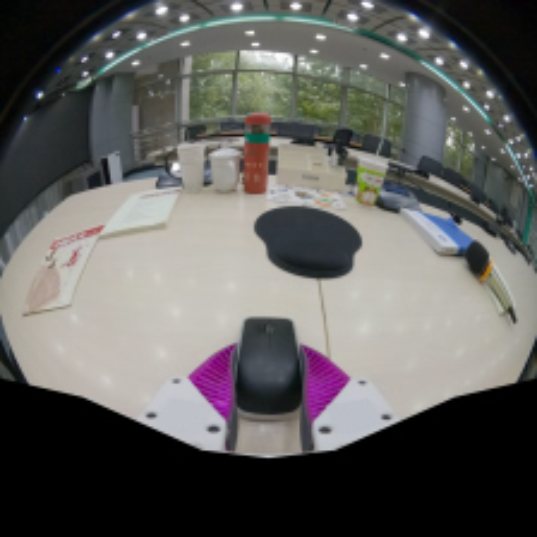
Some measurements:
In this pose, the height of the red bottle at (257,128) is 20 cm.
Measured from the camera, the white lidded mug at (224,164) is 48 cm away.
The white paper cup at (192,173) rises 8 cm from the table.
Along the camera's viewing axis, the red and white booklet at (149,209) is 44 cm out.
